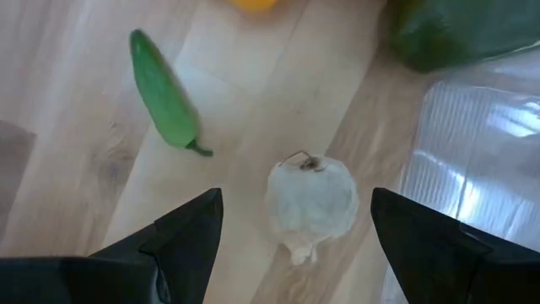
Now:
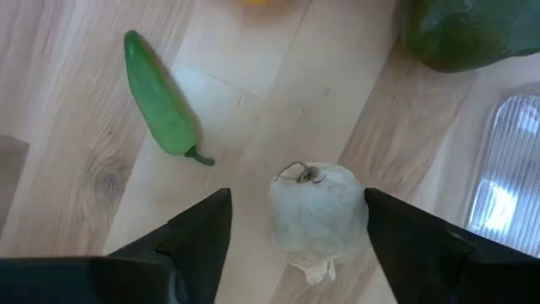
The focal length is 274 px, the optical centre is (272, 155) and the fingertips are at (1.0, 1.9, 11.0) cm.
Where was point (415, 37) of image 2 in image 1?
[395, 42]
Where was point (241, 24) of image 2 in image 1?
[239, 28]
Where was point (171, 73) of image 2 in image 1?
[174, 71]
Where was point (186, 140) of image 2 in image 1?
[188, 134]
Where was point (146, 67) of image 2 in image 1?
[152, 65]
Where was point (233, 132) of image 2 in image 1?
[230, 126]
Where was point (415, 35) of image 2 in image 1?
[395, 39]
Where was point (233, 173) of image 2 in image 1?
[230, 164]
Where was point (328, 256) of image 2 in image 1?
[321, 236]
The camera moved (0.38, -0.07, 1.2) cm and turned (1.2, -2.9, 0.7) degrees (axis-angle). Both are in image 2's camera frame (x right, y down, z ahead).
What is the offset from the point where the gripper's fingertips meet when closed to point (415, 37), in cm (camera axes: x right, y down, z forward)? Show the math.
In image 1: (395, 42)
Lens distortion: small, but there's too little parallax to triangulate reliably
Depth ≈ 10.0 cm
Right of the camera = (x - centre x) · depth / focal length = (415 - 272) · 10.0 / 274 = 5.2 cm
Down from the camera = (y - centre y) · depth / focal length = (37 - 155) · 10.0 / 274 = -4.3 cm
From the fingertips = (right, down, depth) - fingertips = (5.2, -4.3, 10.0) - (1.0, 1.9, 11.0) = (4.2, -6.2, -1.0) cm
Between the fingers? no
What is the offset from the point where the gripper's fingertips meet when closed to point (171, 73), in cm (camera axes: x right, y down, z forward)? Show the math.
In image 1: (174, 71)
Lens distortion: small
Corrected for the turn = (174, 71) rotated by (-1.2, 2.9, -0.7) degrees = (189, 80)
Parallax in x = 189 - 171 = 18 px
Pixels from centre = 189 - 272 = -83 px
Depth = (focal length · move right - pixels from centre · move ahead) / parallax = (274 · 0.38 - (-83) · 1.2) / 18 = (104.12 - (-99.6)) / 18 = 203.72 / 18 = 11.3 cm
Right of the camera = (x - centre x) · depth / focal length = (171 - 272) · 11.3 / 274 = -4.2 cm
Down from the camera = (y - centre y) · depth / focal length = (73 - 155) · 11.3 / 274 = -3.4 cm
From the fingertips = (right, down, depth) - fingertips = (-4.2, -3.4, 11.3) - (1.0, 1.9, 11.0) = (-5.2, -5.3, 0.3) cm
Between the fingers? no
